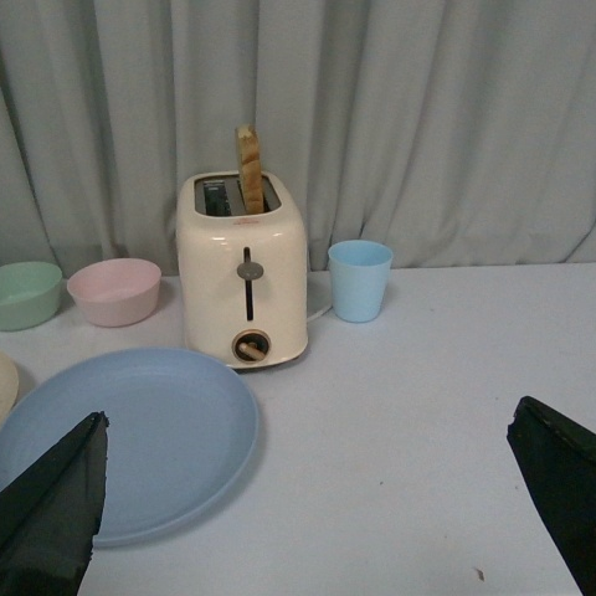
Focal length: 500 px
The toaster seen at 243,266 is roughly 13 centimetres across.
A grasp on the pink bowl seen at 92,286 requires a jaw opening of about 12 centimetres.
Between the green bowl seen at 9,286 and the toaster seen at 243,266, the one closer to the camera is the toaster.
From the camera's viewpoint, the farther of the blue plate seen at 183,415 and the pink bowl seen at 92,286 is the pink bowl.
